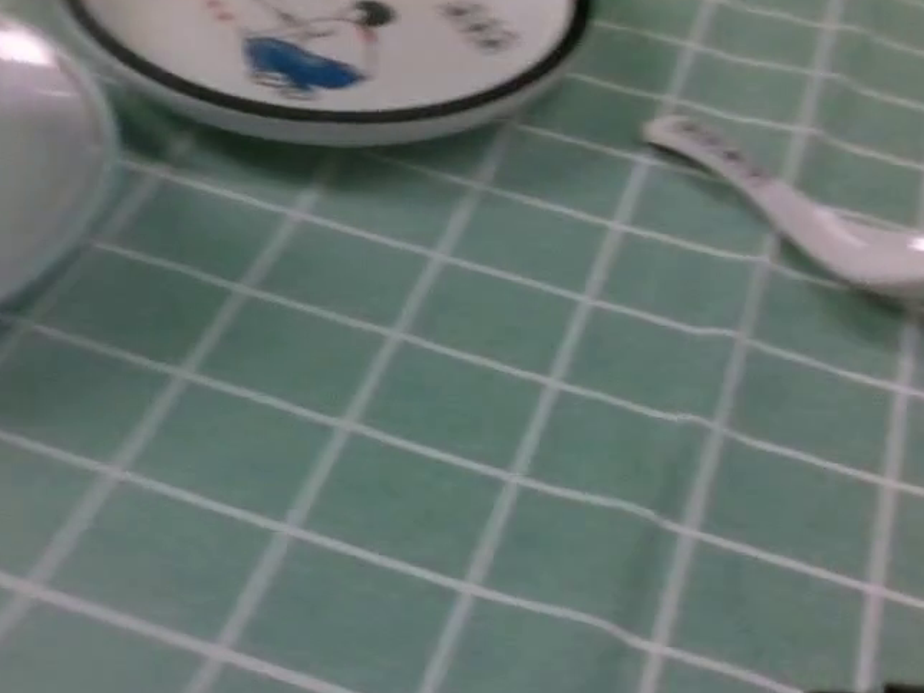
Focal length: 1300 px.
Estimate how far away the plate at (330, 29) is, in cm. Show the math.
True size ~ 17.3 cm
Opposite edges: (78, 29), (584, 29)
Size in the image = 584 - 78 = 506 px
Distance from the camera = focal length * true size / size in the image = 1300 * 17.3 / 506 = 44.4 cm
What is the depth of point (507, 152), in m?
0.45
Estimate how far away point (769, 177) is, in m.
0.44
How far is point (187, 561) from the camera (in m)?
0.32
